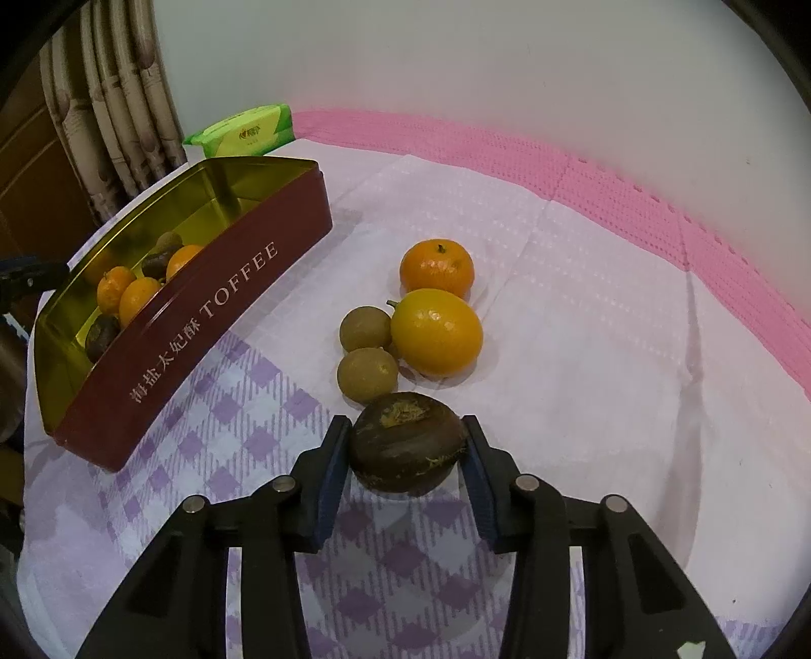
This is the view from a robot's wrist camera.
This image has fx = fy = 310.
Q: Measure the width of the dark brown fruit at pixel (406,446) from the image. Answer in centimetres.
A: It's about 3.6 cm across.
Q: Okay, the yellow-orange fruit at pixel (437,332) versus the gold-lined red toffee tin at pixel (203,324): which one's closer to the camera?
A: It looks like the yellow-orange fruit is nearer.
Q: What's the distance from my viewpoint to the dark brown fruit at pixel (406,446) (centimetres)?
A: Estimated at 9.2 cm.
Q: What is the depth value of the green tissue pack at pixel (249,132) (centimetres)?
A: Estimated at 28.7 cm.
